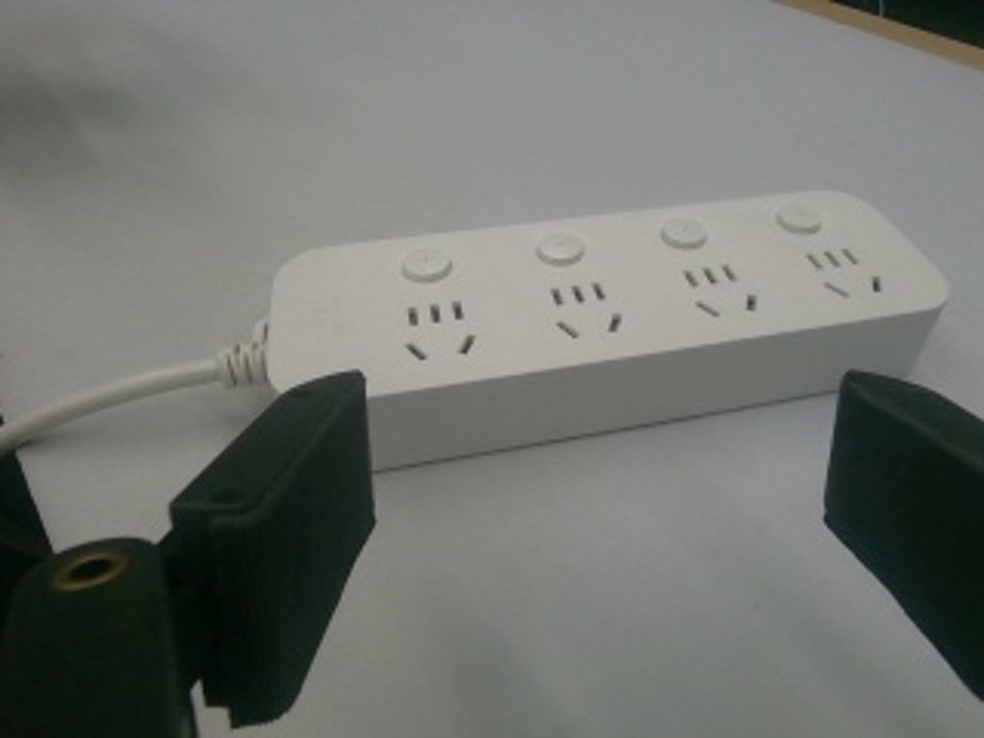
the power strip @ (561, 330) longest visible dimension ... 20.0 centimetres.
